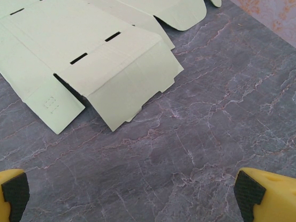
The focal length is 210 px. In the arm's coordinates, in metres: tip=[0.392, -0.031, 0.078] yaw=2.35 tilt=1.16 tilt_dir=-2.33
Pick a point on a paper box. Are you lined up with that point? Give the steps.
Paper box: pixel (85, 47)
Spot straight below the gripper: (138, 211)
Gap right in the picture ≈ -0.049 m
Gap up in the picture ≈ 0.147 m
Picture right, in the arm's axes = (cos(yaw), sin(yaw)) = (cos(2.35), sin(2.35)) = (-0.703, 0.711)
Picture up, in the arm's axes = (-sin(yaw), cos(yaw)) = (-0.711, -0.703)
Move = gap right · picture right + gap up · picture up = -0.049 · (-0.703, 0.711) + 0.147 · (-0.711, -0.703) = (-0.070, -0.138) m
Goal = tip + move = (0.392, -0.031) + (-0.070, -0.138) = (0.322, -0.169) m
Length of the move = √((-0.070)² + (-0.138)²) = 0.155 m
Lined up (within 0.02 m)? 0.155 ≥ 0.02, so no
